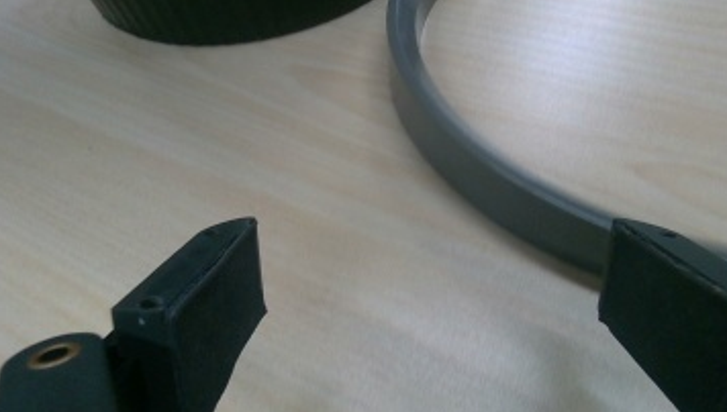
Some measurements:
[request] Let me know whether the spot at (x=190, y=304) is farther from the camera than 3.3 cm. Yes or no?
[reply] Yes.
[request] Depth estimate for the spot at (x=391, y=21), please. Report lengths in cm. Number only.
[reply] 18.6
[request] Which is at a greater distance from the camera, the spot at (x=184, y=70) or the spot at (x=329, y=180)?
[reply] spot at (x=184, y=70)
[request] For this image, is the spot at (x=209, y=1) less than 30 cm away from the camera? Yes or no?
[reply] Yes.
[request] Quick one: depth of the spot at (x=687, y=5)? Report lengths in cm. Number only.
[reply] 19.9
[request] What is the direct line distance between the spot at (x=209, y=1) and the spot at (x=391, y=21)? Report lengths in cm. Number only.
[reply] 8.5
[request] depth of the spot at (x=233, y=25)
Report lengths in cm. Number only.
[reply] 21.4
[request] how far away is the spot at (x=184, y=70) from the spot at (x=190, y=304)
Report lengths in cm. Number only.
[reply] 17.6
